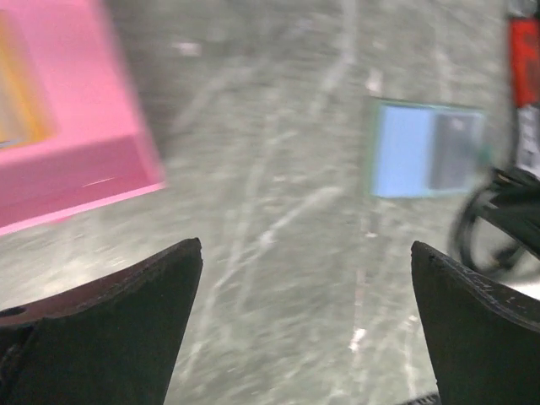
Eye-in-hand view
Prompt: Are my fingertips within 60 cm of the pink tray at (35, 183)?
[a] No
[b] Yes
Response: b

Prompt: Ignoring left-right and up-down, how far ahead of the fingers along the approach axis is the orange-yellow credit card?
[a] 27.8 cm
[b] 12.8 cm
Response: b

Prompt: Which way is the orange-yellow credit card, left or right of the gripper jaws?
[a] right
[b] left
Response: b

